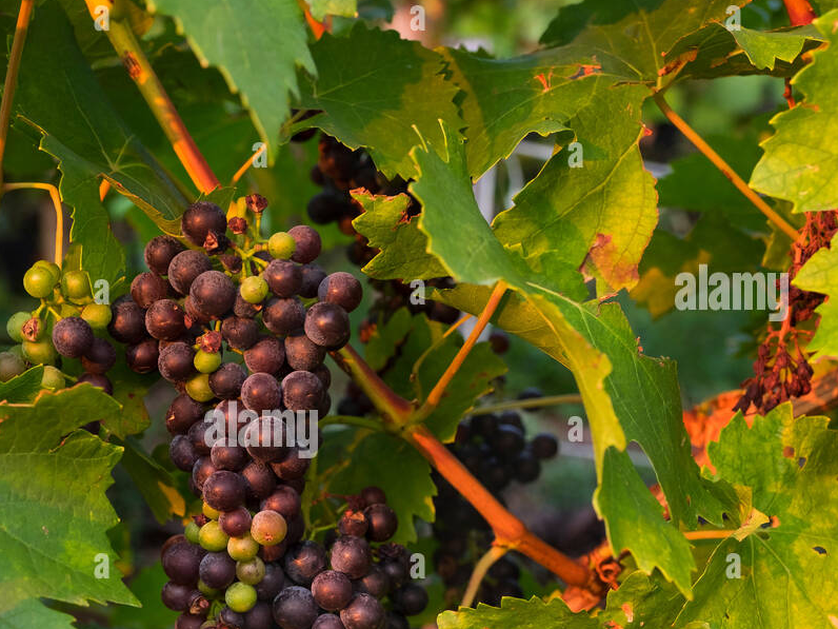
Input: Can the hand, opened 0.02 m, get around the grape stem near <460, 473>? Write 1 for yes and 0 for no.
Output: 1
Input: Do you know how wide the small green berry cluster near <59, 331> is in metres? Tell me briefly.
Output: Something like 0.031 m.
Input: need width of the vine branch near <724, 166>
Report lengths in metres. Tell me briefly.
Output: 0.003 m or so.
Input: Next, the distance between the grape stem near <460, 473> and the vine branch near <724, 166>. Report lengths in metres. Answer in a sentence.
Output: That's roughly 0.134 m.
